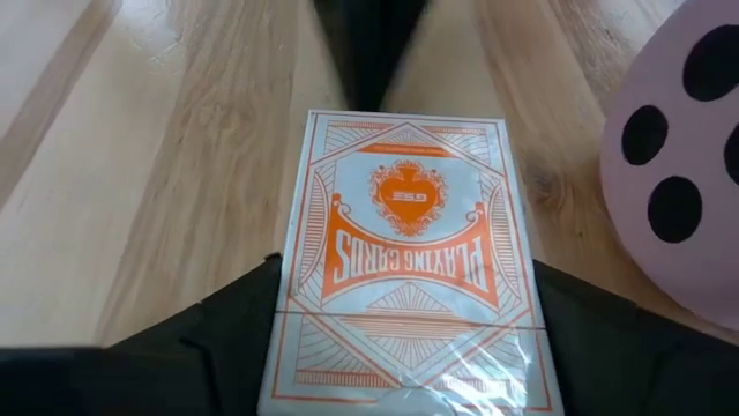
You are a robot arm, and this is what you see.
Guess how far the point at column 233, row 72 is from the lens. Measure in inches. Answer in JSON. -> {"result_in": 6}
Does the gap between the lens and the point at column 17, row 127 exceed 4 inches? Answer in JSON. -> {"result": true}
Could you check which is nearer to the camera, the point at column 341, row 38 or the point at column 213, row 340? Answer in JSON. -> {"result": "point at column 213, row 340"}
